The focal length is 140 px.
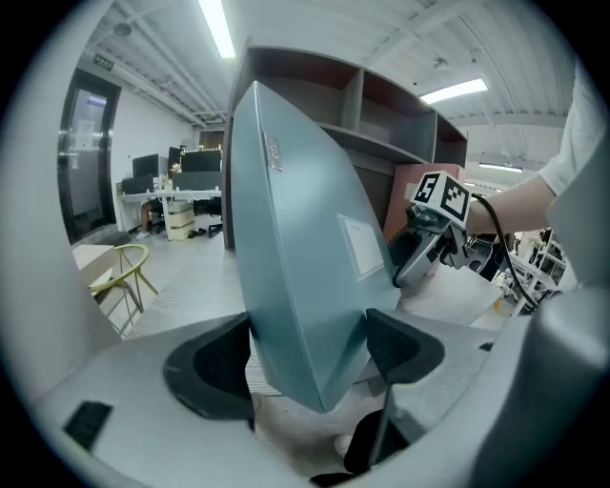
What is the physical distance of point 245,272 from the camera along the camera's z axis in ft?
0.236

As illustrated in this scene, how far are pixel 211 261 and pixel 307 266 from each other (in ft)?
1.081

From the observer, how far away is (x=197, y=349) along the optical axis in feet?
0.113

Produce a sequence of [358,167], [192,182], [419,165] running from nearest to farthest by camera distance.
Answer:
[419,165], [358,167], [192,182]

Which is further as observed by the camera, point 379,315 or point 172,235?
point 172,235

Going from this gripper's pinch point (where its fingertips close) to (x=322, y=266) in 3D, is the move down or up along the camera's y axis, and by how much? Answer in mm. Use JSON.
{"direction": "up", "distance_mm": 41}

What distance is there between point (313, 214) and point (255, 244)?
0.114 ft

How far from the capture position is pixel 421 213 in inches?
7.79

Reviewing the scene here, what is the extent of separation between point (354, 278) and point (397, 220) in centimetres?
48.7

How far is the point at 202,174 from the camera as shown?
1538mm

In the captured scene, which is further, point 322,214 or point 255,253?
point 322,214

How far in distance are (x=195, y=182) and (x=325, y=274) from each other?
2.241 m

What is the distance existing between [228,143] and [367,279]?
1.279 ft

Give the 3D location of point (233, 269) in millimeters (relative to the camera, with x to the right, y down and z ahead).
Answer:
(-158, 60, 289)

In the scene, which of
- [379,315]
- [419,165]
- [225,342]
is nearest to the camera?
[225,342]

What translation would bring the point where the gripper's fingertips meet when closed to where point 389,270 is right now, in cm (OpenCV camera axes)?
(11.3, -1.2, 8.0)

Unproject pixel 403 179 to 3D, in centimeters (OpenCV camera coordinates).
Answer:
(34.1, -21.8, 42.4)

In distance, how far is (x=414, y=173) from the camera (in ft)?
1.237

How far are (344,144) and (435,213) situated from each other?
34.8 centimetres

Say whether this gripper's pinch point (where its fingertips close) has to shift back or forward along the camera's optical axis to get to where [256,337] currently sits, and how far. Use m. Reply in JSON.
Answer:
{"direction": "back", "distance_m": 0.042}

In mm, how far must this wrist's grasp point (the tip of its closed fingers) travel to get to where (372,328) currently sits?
48

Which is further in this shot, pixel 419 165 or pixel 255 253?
pixel 419 165

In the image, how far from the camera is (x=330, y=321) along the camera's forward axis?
0.063 meters

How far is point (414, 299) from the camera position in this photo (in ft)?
0.857

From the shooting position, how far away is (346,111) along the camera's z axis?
0.349m

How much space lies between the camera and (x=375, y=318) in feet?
0.238

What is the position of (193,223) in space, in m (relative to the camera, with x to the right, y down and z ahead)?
(-1.937, -0.314, 2.086)
